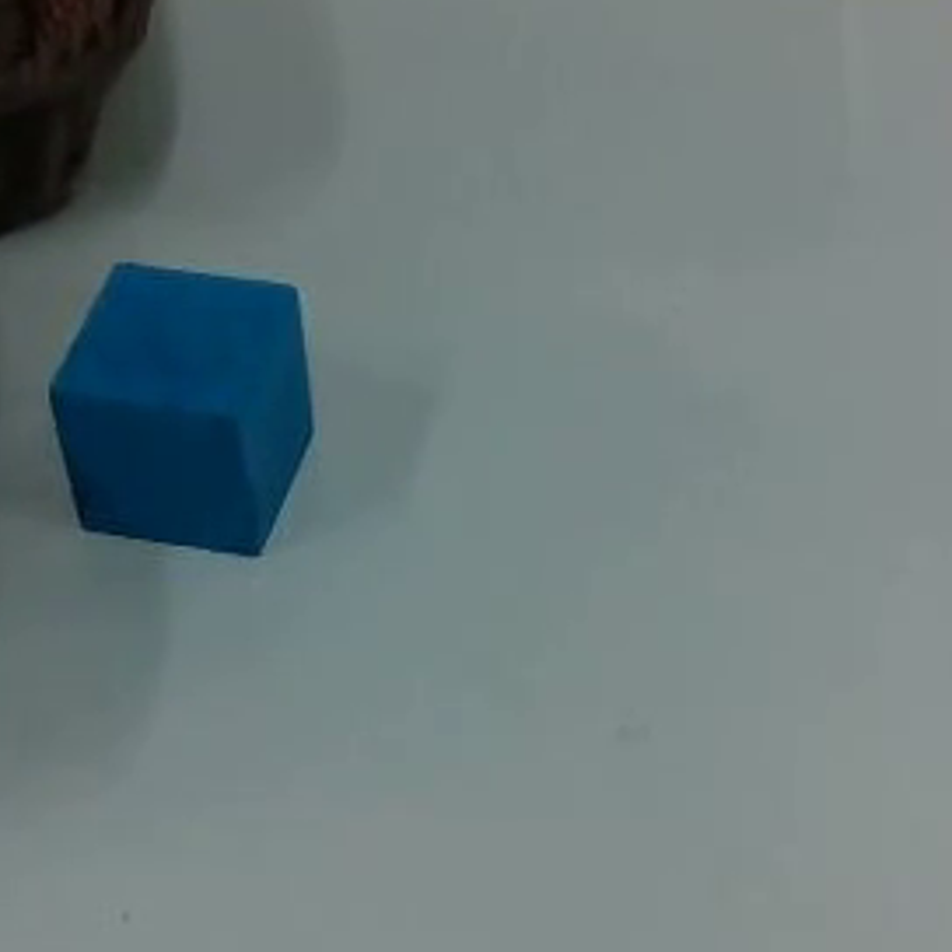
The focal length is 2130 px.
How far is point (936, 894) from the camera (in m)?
0.459
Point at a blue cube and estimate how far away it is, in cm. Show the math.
Position in the image: (183, 407)
Edge pixels: (165, 545), (199, 274)
Span in pixels = sqrt((199 - 165)**2 + (545 - 274)**2) = 273 px
Physical span ~ 6.8 cm
Distance from the camera = focal length * physical span / span in pixels = 2130 * 6.8 / 273 = 53.1 cm
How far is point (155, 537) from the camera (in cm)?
54.3
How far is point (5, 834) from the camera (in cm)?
48.7
